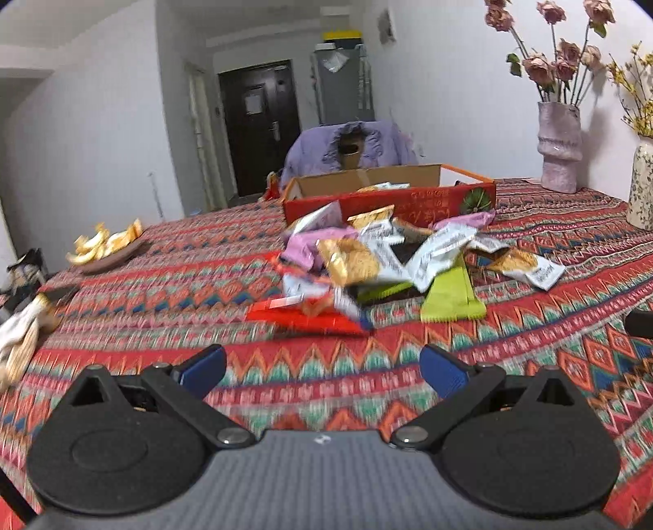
Pick the nearer of point (551,102) and the patterned cloth near (163,285).
patterned cloth near (163,285)
Pick the nearer of the red box near (391,200) and point (291,235).
point (291,235)
Pick the nearer of point (341,218) and point (328,165).
point (341,218)
Pick the nearer of point (459,249) and point (93,232).
point (459,249)
Judge whether point (193,253) lies more than 90 cm away from the camera.
No
